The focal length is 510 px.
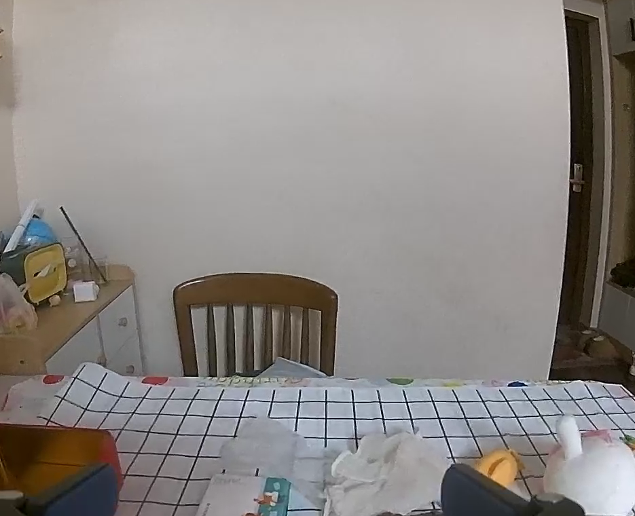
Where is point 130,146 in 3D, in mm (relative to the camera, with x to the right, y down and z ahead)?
(-521, -331, 1350)

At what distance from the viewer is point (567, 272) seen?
10.115ft

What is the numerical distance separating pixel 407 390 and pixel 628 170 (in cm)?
298.2

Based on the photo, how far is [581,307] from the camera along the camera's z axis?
122.57 inches

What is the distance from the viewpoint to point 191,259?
1.418m

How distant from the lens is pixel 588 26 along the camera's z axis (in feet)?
9.265

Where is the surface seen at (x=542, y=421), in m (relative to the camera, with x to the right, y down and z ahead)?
(0.323, 0.217, 0.638)

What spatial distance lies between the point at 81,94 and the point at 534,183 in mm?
1347

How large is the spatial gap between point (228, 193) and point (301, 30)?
1.677 feet

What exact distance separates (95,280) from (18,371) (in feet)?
1.728

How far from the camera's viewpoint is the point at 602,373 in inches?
98.10

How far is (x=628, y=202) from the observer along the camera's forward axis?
291.4cm

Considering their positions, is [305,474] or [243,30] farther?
[243,30]

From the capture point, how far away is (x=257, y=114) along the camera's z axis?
1.356 m

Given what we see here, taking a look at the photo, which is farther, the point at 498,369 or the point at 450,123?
the point at 498,369

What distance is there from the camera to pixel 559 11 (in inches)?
52.17

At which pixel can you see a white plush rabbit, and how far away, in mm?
[593,474], 408 mm

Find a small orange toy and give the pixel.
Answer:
(498, 465)

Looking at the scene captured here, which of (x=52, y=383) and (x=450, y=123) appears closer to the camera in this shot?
(x=52, y=383)
